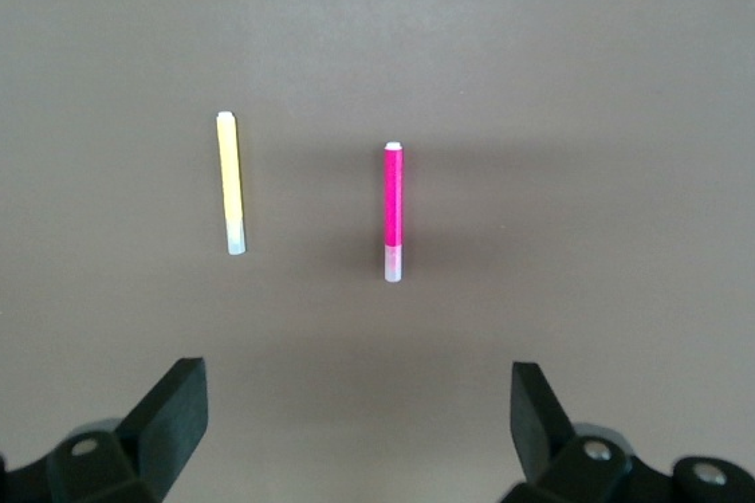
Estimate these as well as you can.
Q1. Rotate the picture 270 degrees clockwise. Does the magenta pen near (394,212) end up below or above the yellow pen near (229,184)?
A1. Above.

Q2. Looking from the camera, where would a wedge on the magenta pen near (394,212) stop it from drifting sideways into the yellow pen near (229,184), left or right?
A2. Left.

